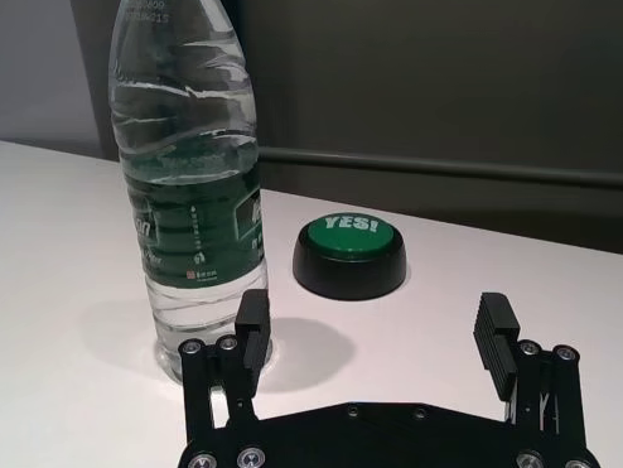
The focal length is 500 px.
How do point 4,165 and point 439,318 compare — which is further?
point 4,165

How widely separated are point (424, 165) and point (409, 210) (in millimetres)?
243

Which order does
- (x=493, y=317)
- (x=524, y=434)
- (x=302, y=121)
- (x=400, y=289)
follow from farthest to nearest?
1. (x=302, y=121)
2. (x=400, y=289)
3. (x=493, y=317)
4. (x=524, y=434)

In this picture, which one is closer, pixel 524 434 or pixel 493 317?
pixel 524 434

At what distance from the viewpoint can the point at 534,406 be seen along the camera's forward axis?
12.5 centimetres

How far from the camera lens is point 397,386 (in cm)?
27.5

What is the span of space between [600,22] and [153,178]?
795 mm

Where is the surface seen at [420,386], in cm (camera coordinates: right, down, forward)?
(6.1, 8.6, 27.4)

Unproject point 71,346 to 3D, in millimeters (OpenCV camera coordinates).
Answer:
(-148, 69, 313)

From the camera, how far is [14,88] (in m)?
0.658

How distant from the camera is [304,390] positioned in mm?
275

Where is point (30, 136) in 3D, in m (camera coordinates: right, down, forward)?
(-0.375, -0.130, 0.687)

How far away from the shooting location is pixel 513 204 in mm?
918

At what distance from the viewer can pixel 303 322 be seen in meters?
0.330

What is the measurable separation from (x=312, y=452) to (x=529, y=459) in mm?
46

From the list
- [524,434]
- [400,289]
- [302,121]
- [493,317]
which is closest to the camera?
[524,434]

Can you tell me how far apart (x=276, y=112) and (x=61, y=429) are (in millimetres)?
792

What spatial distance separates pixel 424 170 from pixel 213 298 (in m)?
0.568

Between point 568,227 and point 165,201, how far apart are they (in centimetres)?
87.6

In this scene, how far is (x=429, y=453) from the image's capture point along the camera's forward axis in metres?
0.102

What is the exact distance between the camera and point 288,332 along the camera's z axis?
0.321 m

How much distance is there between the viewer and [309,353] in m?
0.302
